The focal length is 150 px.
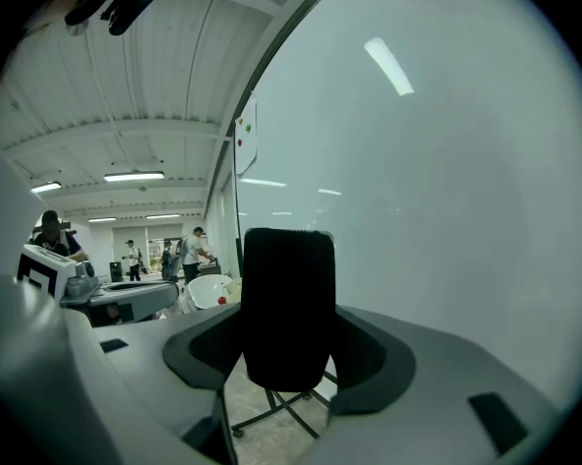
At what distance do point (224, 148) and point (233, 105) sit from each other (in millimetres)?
1005

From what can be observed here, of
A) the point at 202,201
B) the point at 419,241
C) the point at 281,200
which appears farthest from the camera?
the point at 202,201

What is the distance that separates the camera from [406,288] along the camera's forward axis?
13.6 cm

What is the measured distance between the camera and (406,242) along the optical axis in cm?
13.7

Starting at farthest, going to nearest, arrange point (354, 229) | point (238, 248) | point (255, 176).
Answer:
1. point (238, 248)
2. point (255, 176)
3. point (354, 229)

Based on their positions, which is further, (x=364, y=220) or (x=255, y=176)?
(x=255, y=176)

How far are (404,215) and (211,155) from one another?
3.277m

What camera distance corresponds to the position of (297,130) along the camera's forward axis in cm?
26.4

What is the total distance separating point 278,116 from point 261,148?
0.112 meters

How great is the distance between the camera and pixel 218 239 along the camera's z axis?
378.1 cm

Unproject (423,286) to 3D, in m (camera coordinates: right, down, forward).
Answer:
(0.138, 0.057, 0.121)

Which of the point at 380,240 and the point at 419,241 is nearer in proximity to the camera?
the point at 419,241

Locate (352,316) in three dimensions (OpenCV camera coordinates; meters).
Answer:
(0.036, 0.049, 0.077)

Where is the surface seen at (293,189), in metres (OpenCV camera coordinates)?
(0.005, -0.086, 0.291)

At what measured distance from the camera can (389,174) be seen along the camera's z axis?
145 mm

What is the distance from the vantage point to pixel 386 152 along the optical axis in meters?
0.143

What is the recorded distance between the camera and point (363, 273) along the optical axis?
0.182 meters

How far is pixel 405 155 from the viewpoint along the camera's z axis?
0.416 feet

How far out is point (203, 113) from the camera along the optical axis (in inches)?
59.84

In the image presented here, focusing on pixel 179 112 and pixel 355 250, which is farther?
pixel 179 112

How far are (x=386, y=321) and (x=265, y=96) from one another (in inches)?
22.48

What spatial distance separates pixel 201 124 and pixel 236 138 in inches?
73.43

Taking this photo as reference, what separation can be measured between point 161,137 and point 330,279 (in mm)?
3040
